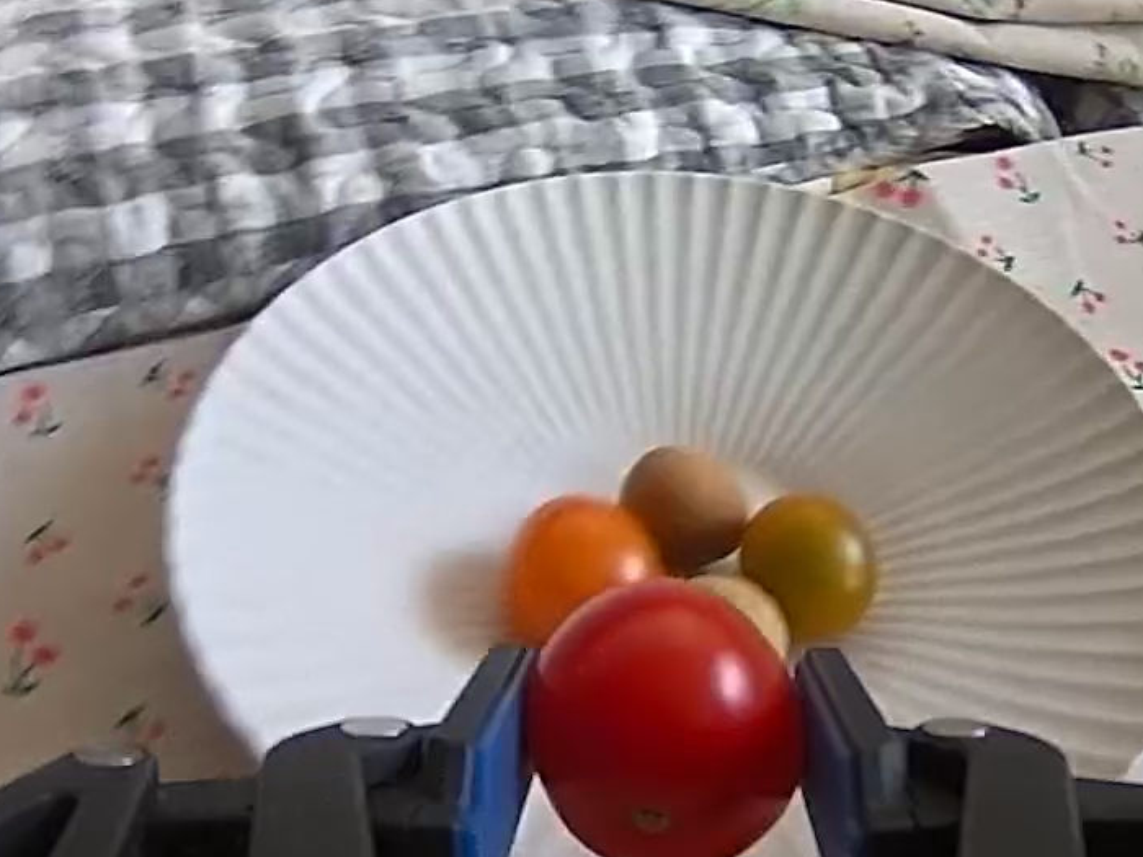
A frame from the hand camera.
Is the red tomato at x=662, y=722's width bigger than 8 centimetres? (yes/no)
no

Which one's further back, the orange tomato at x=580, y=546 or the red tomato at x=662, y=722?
the orange tomato

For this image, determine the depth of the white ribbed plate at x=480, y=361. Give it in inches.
approx. 11.6 inches

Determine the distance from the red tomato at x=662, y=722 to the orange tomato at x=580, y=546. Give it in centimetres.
approx. 11.4 centimetres

